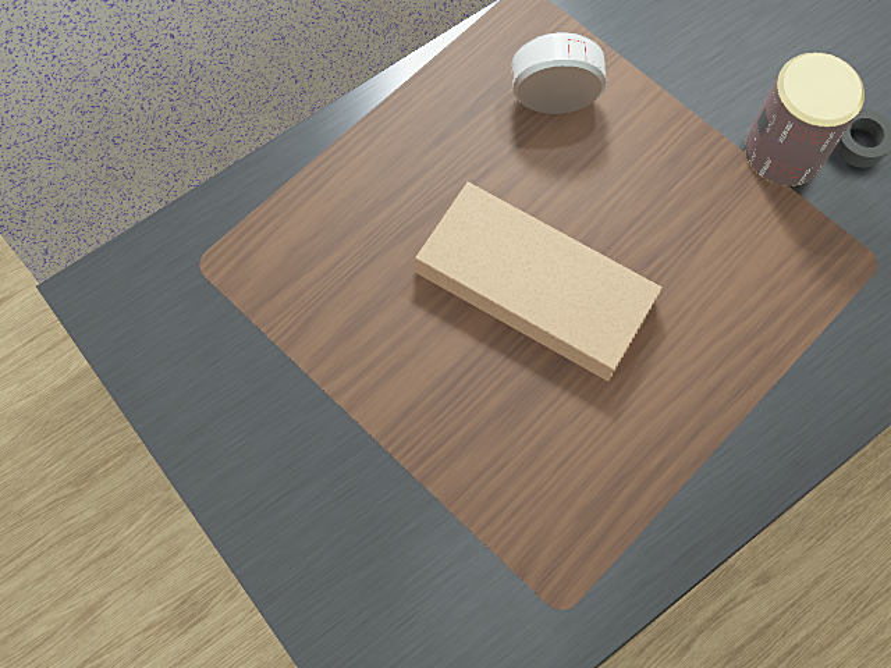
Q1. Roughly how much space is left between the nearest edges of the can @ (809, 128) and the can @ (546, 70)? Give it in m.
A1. 0.140

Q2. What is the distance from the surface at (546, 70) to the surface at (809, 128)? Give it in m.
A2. 0.231

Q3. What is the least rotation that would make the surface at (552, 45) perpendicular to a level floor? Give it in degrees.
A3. 76

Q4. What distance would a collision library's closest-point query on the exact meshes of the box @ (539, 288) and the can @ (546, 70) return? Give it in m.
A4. 0.099

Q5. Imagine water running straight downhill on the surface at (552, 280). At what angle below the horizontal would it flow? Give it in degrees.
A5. 0

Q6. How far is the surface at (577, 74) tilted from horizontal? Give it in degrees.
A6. 89

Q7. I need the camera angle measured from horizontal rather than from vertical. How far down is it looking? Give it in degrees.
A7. 69

